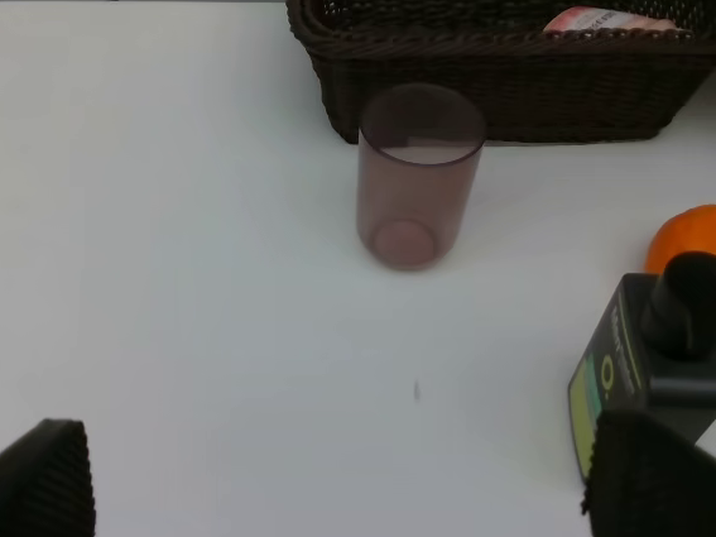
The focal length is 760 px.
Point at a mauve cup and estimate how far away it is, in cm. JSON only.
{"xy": [418, 178], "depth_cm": 39.9}
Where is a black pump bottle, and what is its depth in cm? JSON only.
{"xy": [647, 369], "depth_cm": 30.6}
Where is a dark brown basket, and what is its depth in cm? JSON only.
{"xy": [503, 58], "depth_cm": 46.7}
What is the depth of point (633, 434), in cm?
10.9
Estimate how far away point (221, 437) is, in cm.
39.8
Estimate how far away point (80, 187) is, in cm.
51.1
